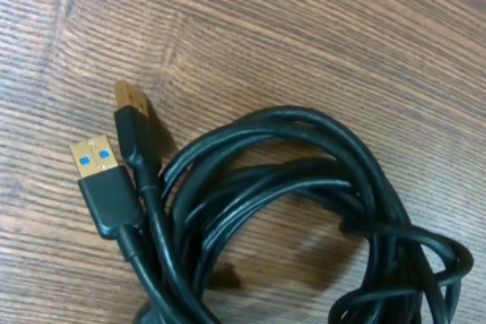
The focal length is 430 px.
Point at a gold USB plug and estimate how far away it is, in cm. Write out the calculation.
Location: (92, 154)
Edges: (75, 162), (112, 149)
Apparent size = sqrt((112 - 75)^2 + (162 - 149)^2) = 39 px
Actual size: about 1.2 cm
Distance from the camera = focal length * actual size / apparent size = 430 * 1.2 / 39 = 13.2 cm
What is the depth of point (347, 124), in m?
0.180
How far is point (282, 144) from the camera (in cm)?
17.3
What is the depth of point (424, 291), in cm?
15.1
